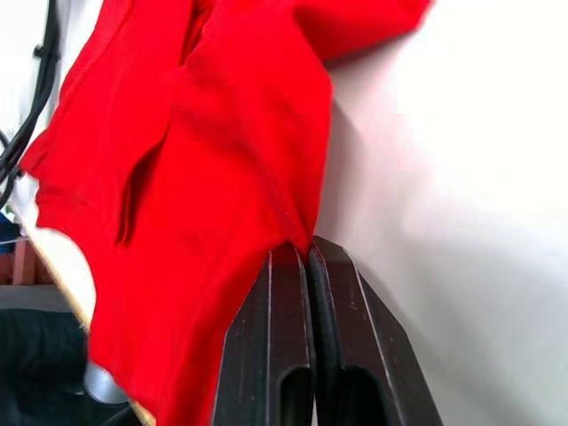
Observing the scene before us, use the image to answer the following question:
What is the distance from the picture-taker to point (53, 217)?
0.760 ft

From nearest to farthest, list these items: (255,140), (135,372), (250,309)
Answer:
(250,309) → (255,140) → (135,372)

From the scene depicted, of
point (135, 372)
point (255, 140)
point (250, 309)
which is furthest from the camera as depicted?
point (135, 372)

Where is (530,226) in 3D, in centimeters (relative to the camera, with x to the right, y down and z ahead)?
(5.4, 0.4, 7.5)

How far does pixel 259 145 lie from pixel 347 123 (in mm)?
29

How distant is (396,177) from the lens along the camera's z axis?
9.4 centimetres

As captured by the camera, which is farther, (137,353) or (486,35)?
(137,353)

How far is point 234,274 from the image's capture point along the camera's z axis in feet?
0.343

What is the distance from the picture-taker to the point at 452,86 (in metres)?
0.089

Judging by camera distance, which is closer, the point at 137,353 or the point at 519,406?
the point at 519,406

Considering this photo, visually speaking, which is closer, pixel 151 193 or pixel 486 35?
pixel 486 35

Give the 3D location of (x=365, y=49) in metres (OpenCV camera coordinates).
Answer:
(0.024, -0.048, 0.103)

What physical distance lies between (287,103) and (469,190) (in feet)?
0.167

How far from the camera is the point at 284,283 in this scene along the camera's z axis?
0.069 meters

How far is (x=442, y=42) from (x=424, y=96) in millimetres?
15

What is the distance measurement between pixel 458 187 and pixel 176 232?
0.343ft

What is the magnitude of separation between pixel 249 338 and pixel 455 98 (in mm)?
77

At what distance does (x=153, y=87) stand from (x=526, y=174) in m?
0.154

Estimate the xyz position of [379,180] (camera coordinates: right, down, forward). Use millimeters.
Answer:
(26, -8, 97)

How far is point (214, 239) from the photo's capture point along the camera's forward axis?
0.118 m

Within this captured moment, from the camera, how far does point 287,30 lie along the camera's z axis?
93 millimetres

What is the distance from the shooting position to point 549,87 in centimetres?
7.7

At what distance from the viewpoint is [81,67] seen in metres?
0.219
